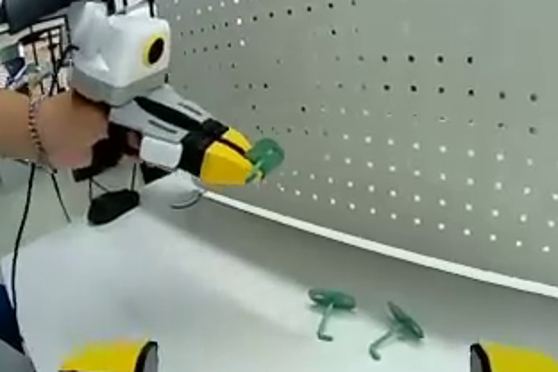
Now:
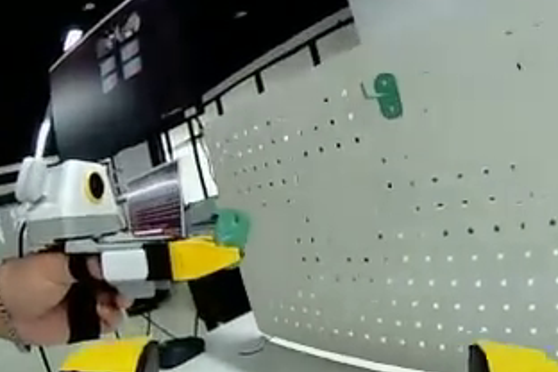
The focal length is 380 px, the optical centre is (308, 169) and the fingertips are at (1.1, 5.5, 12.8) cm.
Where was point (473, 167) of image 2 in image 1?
[426, 49]
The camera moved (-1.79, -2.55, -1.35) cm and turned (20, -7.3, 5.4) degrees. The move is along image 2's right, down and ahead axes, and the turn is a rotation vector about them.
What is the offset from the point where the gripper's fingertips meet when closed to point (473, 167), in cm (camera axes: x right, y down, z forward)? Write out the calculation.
In image 1: (426, 49)
Lens distortion: too large to triangulate
Depth ≈ 30.5 cm
Right of the camera ≈ 14.2 cm
Down from the camera ≈ -0.2 cm
Offset = (right, down, depth) − fingertips = (14.2, -0.2, 30.5) − (1.1, 5.5, 12.8) = (13.1, -5.7, 17.7) cm
If I closed now, would that point be between the fingertips? no
